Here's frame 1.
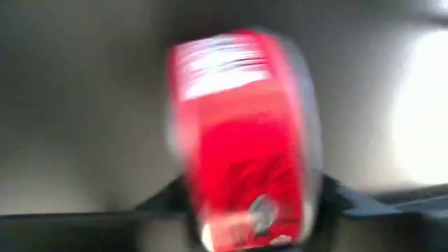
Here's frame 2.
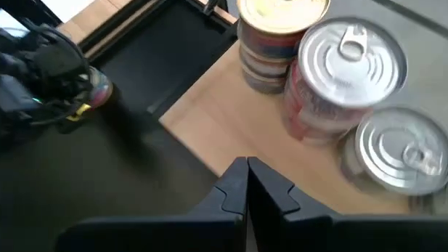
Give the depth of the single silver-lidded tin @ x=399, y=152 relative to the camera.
8.6 inches
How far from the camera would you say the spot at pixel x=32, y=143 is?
20.7 inches
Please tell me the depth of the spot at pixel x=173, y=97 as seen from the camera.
13.4 inches
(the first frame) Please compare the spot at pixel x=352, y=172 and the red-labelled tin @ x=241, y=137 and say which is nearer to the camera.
the red-labelled tin @ x=241, y=137
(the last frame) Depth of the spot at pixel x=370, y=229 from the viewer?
1.3 inches
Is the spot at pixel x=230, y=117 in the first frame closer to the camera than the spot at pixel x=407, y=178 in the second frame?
yep
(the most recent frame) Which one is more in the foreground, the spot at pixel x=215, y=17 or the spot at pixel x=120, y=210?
the spot at pixel x=120, y=210
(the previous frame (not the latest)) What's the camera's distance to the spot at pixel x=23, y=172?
5.6 inches
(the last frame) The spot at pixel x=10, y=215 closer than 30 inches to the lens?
yep
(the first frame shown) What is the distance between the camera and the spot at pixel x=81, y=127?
5.3 inches
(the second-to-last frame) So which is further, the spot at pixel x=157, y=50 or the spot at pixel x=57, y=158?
the spot at pixel x=57, y=158
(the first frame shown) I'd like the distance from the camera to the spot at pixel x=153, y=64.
4.8 inches
